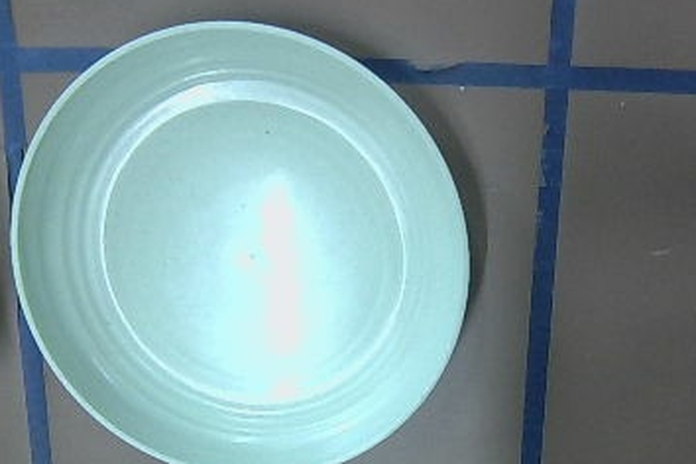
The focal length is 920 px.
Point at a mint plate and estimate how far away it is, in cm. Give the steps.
Position in the image: (63, 356)
Edges: (72, 83), (408, 419)
Span in pixels = √((408 - 72)² + (419 - 83)²) = 475 px
Physical span ≈ 19.9 cm
Distance = focal length · physical span / span in pixels = 920 · 19.9 / 475 = 38.5 cm
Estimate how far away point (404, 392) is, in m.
0.414
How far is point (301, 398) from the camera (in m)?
0.428
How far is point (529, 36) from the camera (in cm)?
38.8
